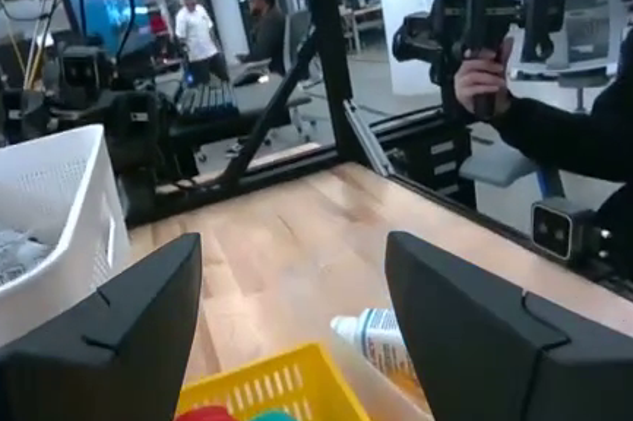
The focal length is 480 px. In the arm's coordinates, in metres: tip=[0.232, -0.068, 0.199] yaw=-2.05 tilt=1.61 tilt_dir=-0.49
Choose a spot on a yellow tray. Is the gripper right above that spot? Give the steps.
Yellow tray: pixel (294, 382)
Going straight down, the gripper lands: below the image
Gap right in the image ≈ -0.025 m
Gap up in the image ≈ 0.173 m
Image right, in the arm's axes = (cos(yaw), sin(yaw)) = (cos(-2.05), sin(-2.05)) = (-0.461, -0.887)
Image up, in the arm's axes = (-sin(yaw), cos(yaw)) = (0.887, -0.461)
Move = gap right × image right + gap up × image up = -0.025 × (-0.461, -0.887) + 0.173 × (0.887, -0.461) = (0.165, -0.058) m
New position = tip + move = (0.232, -0.068) + (0.165, -0.058) = (0.397, -0.126) m
Distance to move = √(0.165² + (-0.058)²) = 0.175 m
Lined up (within 0.02 m)? 0.175 ≥ 0.02, so no
